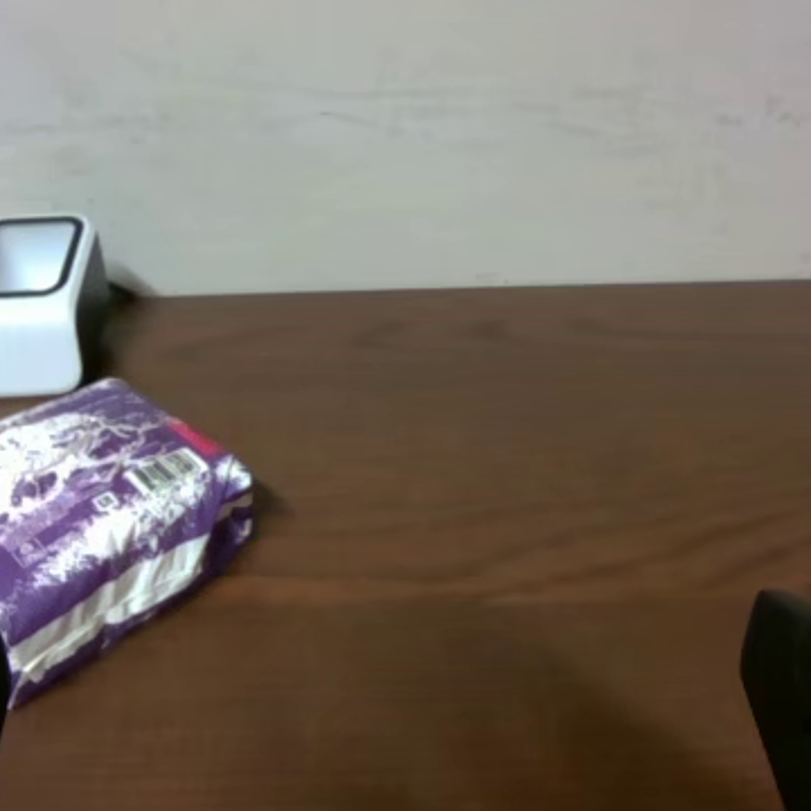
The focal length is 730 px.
Would you need to add to the purple-and-white packet at <68, 514>'s x-coordinate to reach the centre's x?
yes
Which side of the image centre is crowded by the barcode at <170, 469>, right or left?
left
